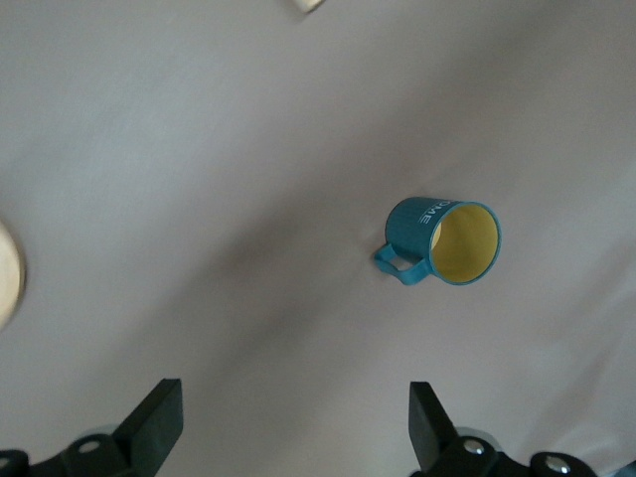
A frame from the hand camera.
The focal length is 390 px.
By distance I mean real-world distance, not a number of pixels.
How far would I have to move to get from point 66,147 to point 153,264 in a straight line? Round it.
5 inches
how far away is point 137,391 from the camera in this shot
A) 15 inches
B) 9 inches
A) 15 inches
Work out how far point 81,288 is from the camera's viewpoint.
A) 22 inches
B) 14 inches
B) 14 inches
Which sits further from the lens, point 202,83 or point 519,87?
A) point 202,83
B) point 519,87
B) point 519,87
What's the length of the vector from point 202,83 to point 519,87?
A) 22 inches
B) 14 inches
B) 14 inches
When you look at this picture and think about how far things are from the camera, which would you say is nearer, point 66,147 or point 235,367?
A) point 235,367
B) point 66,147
B) point 66,147
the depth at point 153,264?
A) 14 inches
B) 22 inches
A) 14 inches
